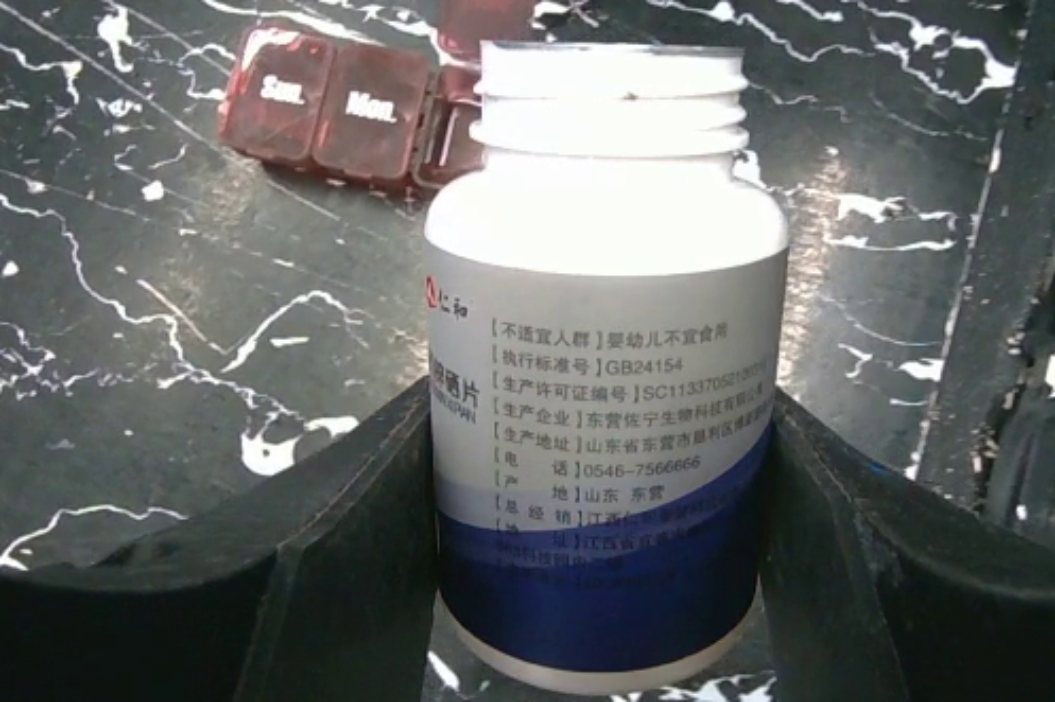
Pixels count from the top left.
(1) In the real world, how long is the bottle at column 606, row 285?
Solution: 8.3 cm or so.
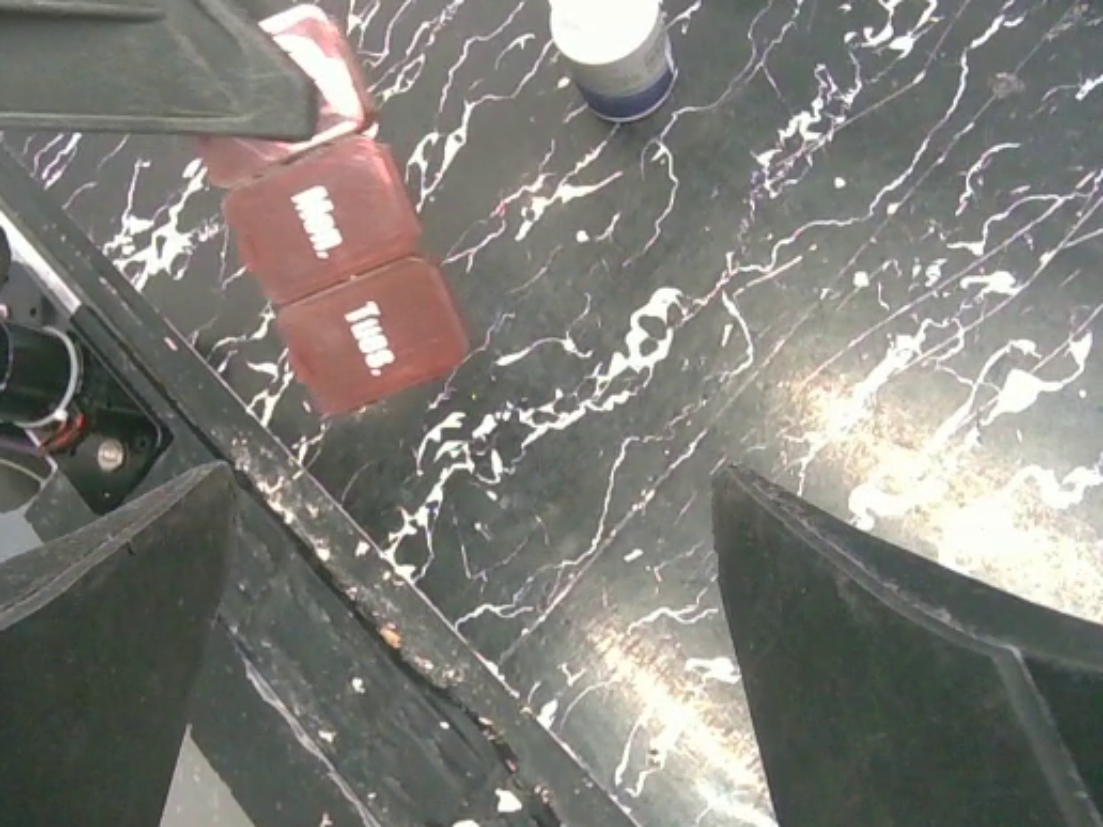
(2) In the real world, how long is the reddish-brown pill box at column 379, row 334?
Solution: 4.0 cm or so.
